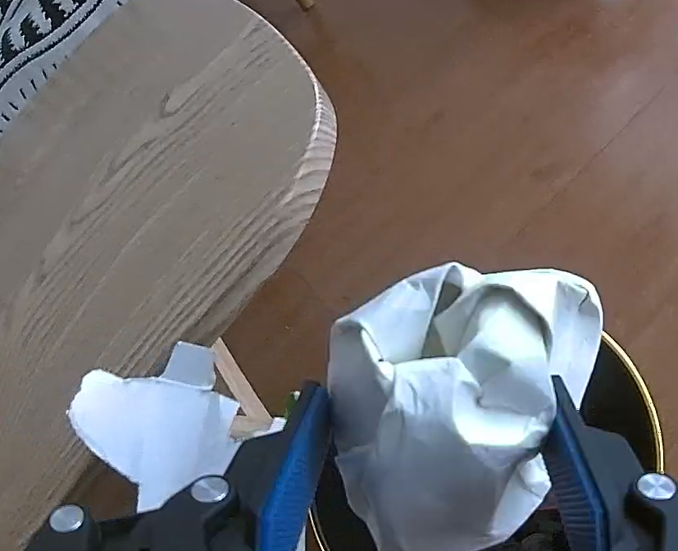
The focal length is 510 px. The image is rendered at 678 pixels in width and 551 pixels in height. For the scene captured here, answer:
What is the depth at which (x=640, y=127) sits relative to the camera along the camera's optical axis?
1.990 ft

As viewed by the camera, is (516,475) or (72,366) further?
(72,366)

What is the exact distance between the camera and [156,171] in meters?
0.262

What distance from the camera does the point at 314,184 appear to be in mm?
210

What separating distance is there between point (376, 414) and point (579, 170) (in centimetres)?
64.5

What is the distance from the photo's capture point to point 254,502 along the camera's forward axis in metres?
0.078

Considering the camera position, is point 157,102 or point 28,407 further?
point 157,102

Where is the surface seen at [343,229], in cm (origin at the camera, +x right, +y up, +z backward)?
(0.6, 7.2, -77.9)

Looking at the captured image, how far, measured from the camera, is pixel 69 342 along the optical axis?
0.238m

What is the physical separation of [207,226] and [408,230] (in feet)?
1.733

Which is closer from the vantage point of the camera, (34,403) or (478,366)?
(478,366)

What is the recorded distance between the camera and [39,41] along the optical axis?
828 millimetres

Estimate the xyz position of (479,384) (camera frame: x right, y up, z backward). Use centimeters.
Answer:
(2.8, -2.2, -9.6)

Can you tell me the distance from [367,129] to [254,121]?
25.50 inches

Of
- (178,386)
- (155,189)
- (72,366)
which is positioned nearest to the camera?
(178,386)

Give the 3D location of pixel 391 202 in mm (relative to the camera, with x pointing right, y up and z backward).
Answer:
(79, 112, -758)

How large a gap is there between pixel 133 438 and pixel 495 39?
897 mm

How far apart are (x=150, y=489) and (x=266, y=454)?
3.11 inches

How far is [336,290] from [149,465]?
1.940ft

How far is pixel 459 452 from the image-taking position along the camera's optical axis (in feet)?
0.297

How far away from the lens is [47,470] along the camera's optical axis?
20.9 centimetres

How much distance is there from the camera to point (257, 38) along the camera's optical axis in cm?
28.1

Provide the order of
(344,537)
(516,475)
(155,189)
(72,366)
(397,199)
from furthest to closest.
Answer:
(397,199)
(344,537)
(155,189)
(72,366)
(516,475)
